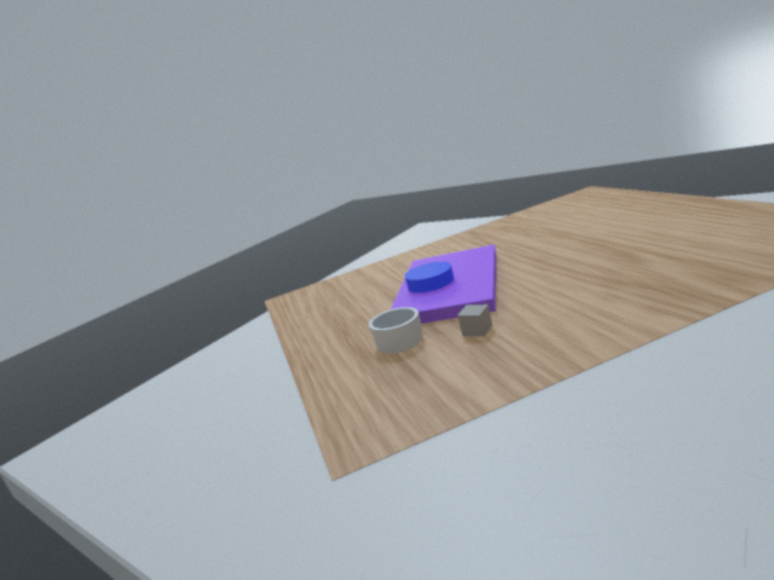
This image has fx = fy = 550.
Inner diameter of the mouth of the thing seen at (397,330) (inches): 1.3
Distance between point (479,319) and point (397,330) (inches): 2.4
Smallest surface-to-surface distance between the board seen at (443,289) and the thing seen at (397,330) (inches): 0.3
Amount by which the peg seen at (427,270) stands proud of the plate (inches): 0.5
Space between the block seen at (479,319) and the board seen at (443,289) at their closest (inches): 0.8
